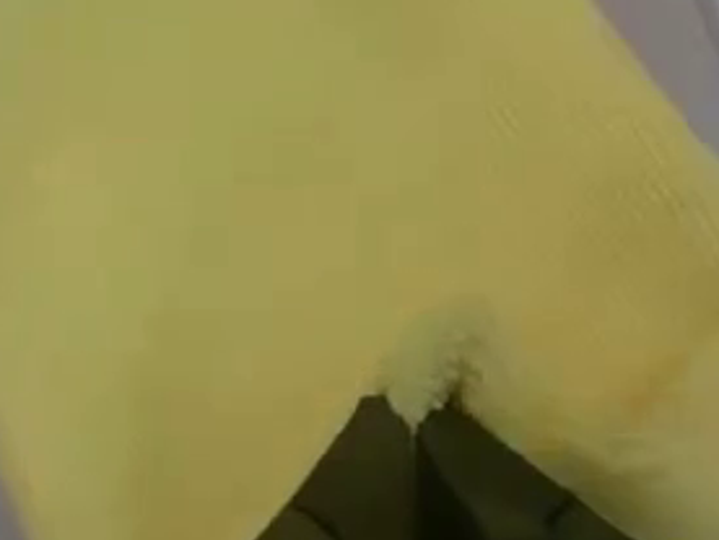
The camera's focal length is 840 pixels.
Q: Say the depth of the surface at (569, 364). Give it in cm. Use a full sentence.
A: The surface at (569, 364) sits 14.9 centimetres from the camera.
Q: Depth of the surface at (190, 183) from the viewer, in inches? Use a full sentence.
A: From the viewpoint of this photo, the surface at (190, 183) is 6.8 inches away.
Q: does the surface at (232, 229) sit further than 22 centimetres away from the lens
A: Nope.
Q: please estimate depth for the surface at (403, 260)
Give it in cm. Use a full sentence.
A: The estimated depth of the surface at (403, 260) from the camera is 16.1 centimetres.
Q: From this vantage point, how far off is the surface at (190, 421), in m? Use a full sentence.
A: In camera coordinates, the surface at (190, 421) has a depth of 0.170 metres.
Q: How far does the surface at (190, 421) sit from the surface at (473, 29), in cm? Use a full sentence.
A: The straight-line distance between the surface at (473, 29) and the surface at (190, 421) is 9.6 centimetres.
